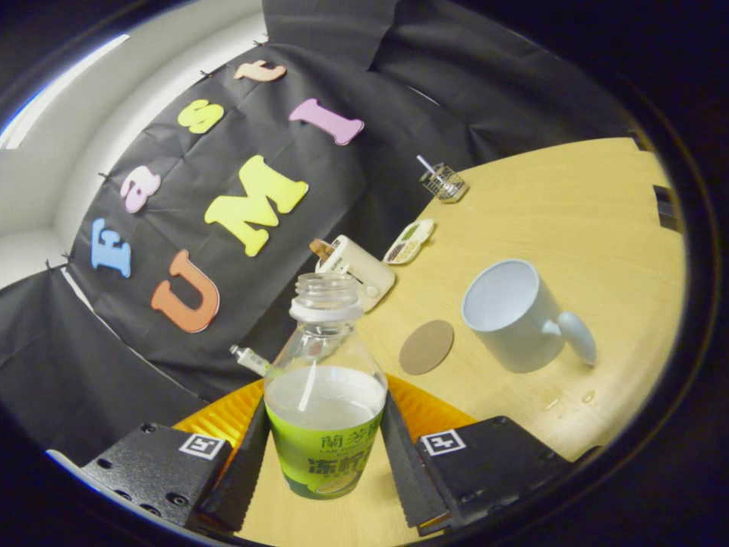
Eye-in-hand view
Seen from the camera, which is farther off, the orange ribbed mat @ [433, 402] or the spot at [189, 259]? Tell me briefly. That would be the spot at [189, 259].
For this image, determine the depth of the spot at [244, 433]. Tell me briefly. Around 3 inches.
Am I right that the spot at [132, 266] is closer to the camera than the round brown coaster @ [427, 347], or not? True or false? False.
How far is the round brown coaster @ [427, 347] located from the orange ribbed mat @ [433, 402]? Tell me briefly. Best guess: 10 inches.
